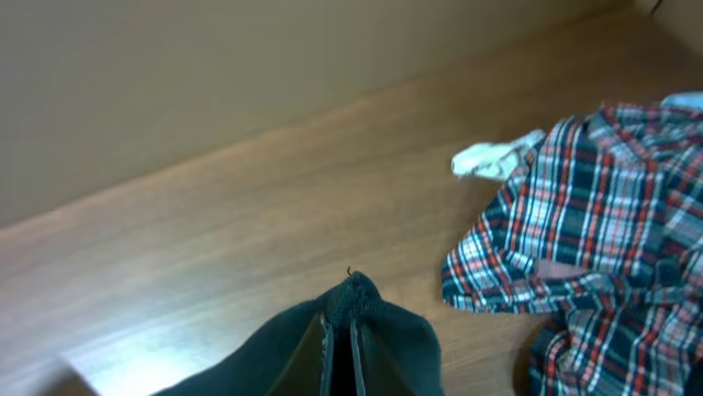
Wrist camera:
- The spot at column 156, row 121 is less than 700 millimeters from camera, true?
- Yes
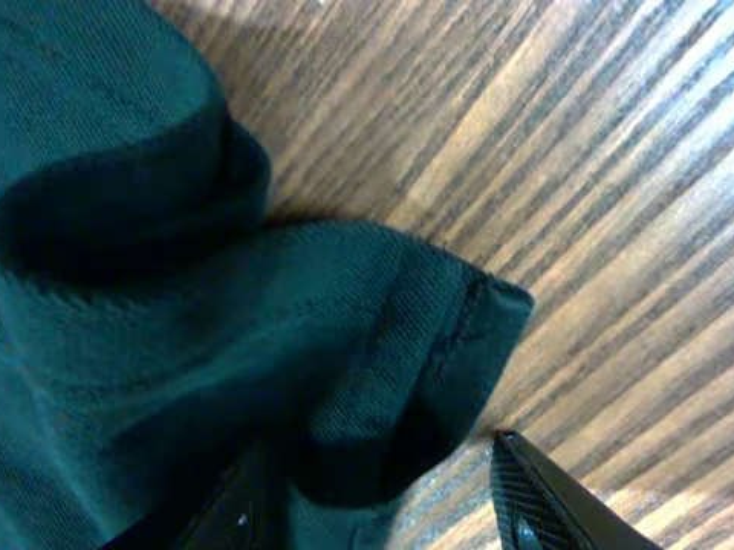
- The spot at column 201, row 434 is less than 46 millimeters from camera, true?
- No
